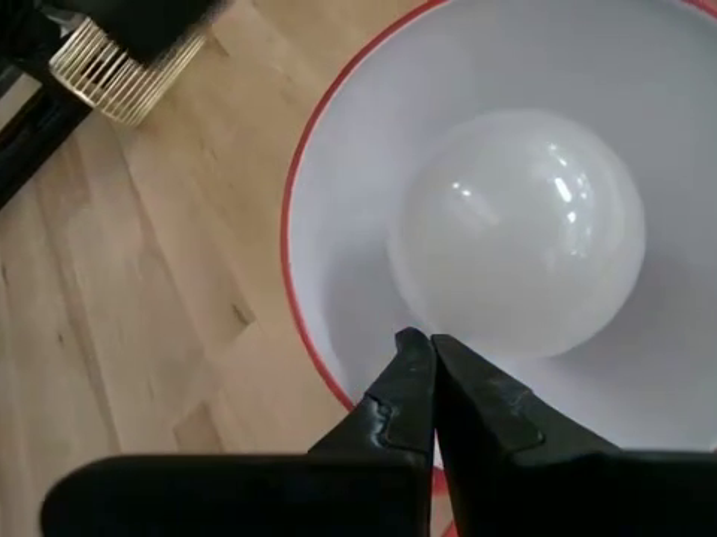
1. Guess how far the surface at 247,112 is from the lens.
15.0 inches
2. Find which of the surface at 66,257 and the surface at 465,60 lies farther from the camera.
the surface at 66,257
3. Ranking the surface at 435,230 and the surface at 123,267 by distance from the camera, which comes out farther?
the surface at 123,267
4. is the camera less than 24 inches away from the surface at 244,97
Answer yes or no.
yes
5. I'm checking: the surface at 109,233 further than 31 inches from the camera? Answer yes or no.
no
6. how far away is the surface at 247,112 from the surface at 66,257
8.3 inches
